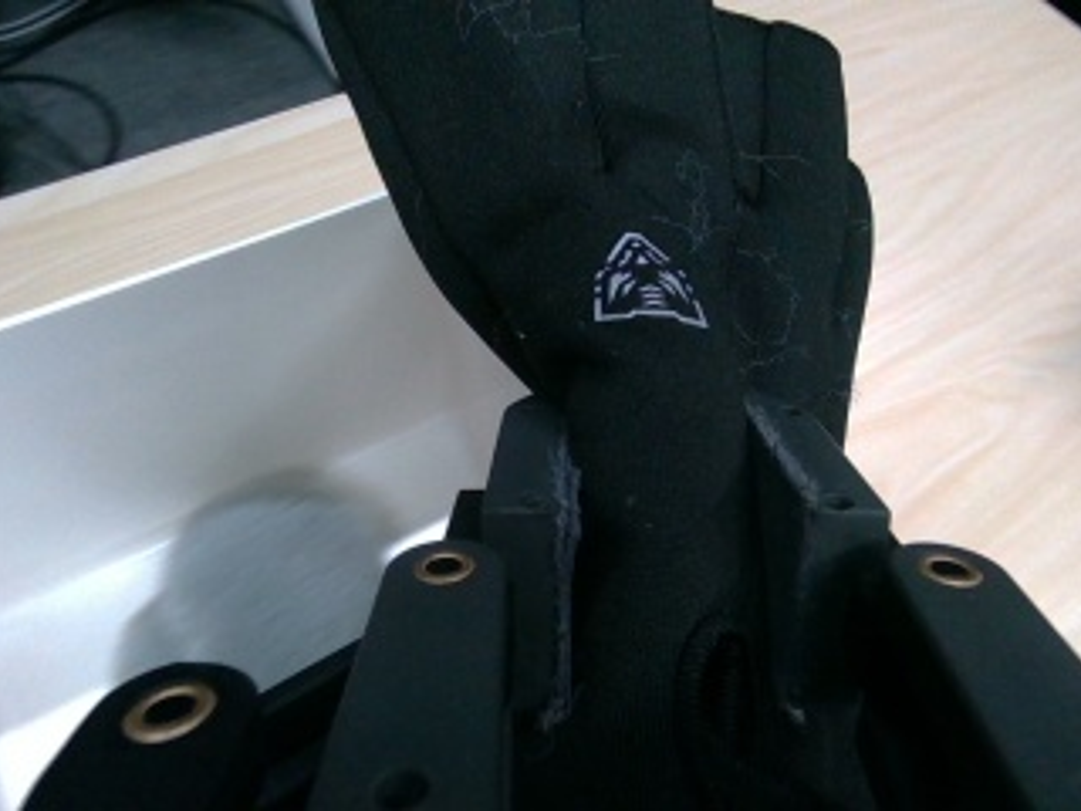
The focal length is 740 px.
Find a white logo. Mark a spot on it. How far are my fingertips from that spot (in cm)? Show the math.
Where the fingertips would meet: at (650, 454), depth ~ 11.4 cm
White logo: at (640, 285), depth ~ 9.5 cm
Forward = object depth - fingertip depth = 9.5 - 11.4 = -1.9 cm
Right of the fingertips ~ -0.3 cm
Down from the fingertips ~ -2.3 cm
Distance = sqrt(forward**2 + right**2 + down**2) = sqrt((-1.9)**2 + (-0.3)**2 + (-2.3)**2) = 3.0 cm
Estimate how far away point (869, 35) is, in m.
0.530
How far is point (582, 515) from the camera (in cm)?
8.9
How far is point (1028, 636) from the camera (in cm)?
6.2
